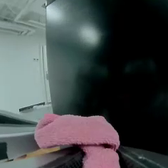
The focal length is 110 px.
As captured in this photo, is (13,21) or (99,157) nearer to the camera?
(99,157)

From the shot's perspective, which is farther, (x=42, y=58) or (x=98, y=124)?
(x=42, y=58)

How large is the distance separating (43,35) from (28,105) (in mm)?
2503

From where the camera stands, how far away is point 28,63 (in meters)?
3.306

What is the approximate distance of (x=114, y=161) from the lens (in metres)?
0.077

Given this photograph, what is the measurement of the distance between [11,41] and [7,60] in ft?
1.874

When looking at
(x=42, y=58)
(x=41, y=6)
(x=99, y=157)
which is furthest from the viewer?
(x=42, y=58)

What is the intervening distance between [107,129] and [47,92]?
4089 millimetres

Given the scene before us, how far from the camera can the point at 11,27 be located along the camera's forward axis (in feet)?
8.134

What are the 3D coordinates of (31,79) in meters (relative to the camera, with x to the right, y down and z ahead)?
(-1.700, -0.165, 3.409)

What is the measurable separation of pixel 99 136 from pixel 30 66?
3779mm

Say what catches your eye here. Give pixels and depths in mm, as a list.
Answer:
- cloth [86,149]: 87 mm

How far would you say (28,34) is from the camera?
10.240 feet

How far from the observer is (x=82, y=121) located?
0.097 meters

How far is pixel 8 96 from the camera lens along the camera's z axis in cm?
273.6

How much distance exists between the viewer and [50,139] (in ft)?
0.297

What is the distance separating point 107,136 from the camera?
89 mm

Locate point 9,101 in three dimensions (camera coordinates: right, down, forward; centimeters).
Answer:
(-209.9, 44.8, 275.6)
